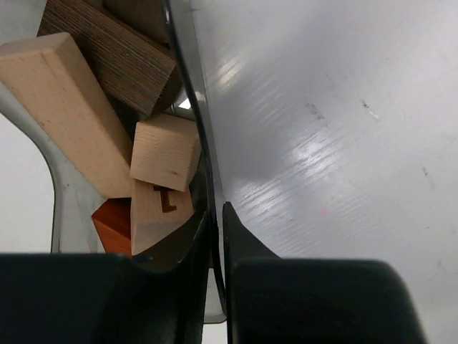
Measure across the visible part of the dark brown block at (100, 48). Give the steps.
True size ≈ 6.3 cm
Edge pixels: (44, 13), (163, 87)
Size in the image = √((163 − 44)² + (87 − 13)²) = 140 px
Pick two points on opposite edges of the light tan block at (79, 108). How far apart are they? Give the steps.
True size ≈ 3.4 cm
Edge pixels: (49, 135), (101, 89)
Size in the image = √((101 − 49)² + (135 − 89)²) = 69 px
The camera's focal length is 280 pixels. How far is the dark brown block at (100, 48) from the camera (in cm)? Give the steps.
Distance from the camera = focal length × true size / size in the image = 280 × 6.3 / 140 = 12.6 cm
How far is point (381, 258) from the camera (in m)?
0.187
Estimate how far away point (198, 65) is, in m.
0.149
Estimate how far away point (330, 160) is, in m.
0.164
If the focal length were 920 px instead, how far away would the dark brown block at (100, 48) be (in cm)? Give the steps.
Distance from the camera = focal length × true size / size in the image = 920 × 6.3 / 140 = 41.4 cm
